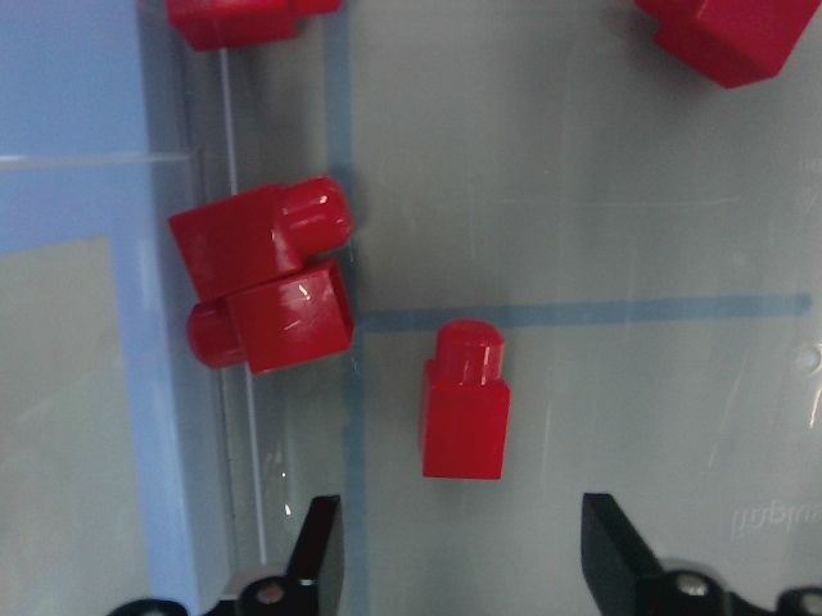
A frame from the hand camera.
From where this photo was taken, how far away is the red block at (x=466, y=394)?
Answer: 22.0 cm from the camera.
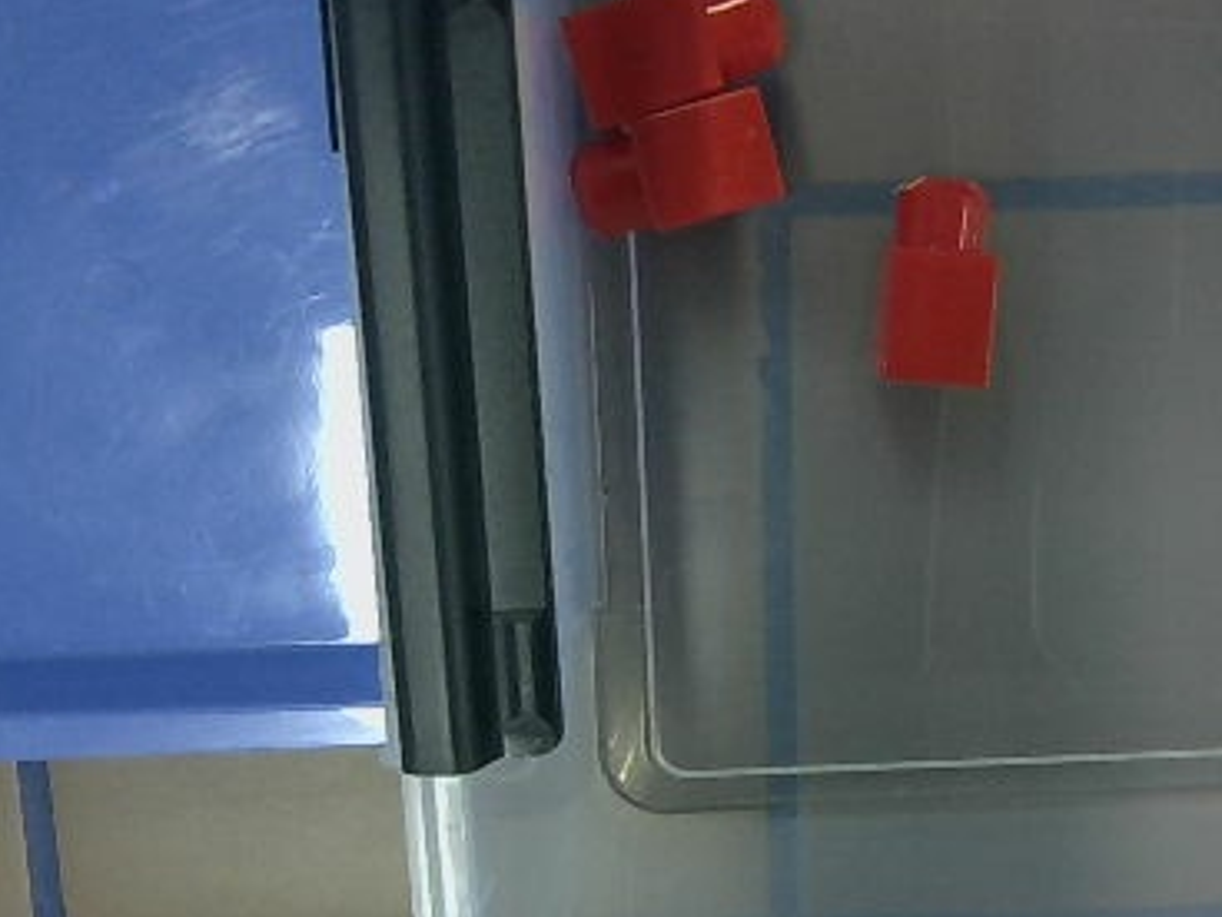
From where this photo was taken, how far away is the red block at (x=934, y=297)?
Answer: 42.9 cm from the camera.
